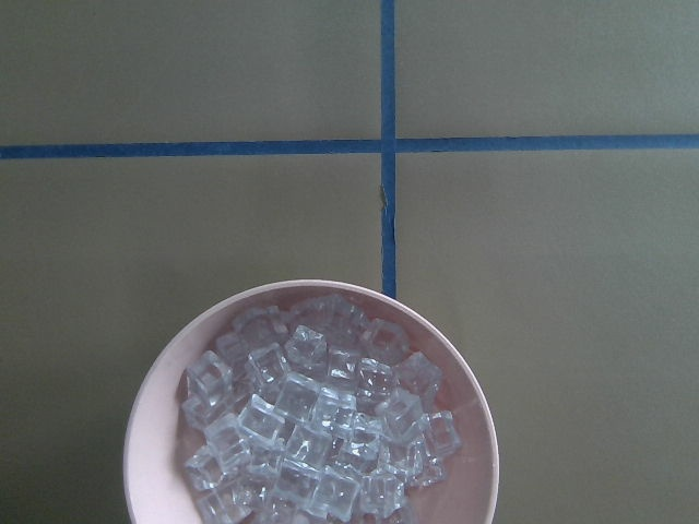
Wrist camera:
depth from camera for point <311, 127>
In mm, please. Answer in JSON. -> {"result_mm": 373}
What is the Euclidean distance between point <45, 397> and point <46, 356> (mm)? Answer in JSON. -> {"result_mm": 31}
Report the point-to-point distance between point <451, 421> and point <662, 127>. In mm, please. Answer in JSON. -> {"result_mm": 262}
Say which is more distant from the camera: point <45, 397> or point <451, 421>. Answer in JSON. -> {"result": "point <45, 397>"}
